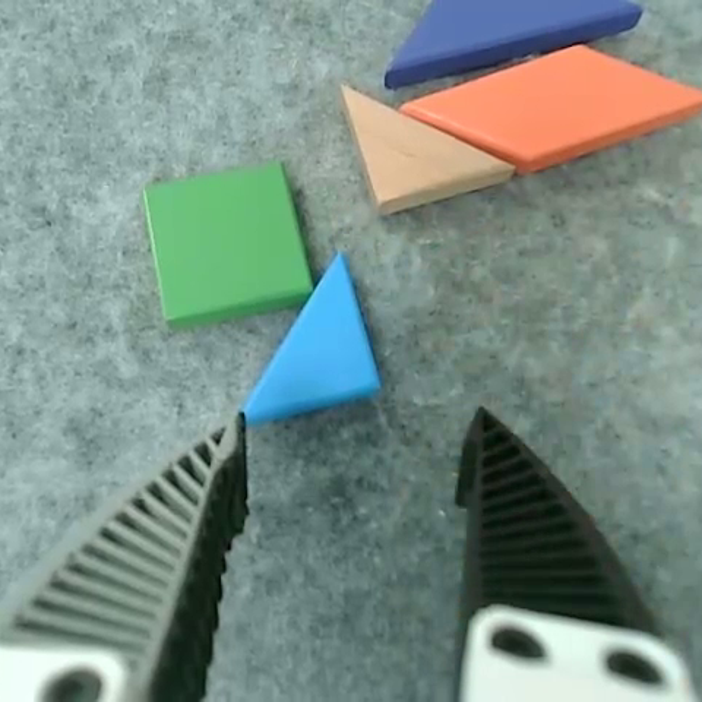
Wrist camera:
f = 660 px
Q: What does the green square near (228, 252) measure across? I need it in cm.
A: Around 3.1 centimetres.
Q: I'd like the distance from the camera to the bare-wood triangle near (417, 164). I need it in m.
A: Around 0.148 metres.
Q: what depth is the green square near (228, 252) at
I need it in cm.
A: Around 14.0 centimetres.
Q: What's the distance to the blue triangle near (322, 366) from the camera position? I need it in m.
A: Around 0.132 metres.
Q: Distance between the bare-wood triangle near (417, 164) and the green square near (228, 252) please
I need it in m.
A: Around 0.047 metres.
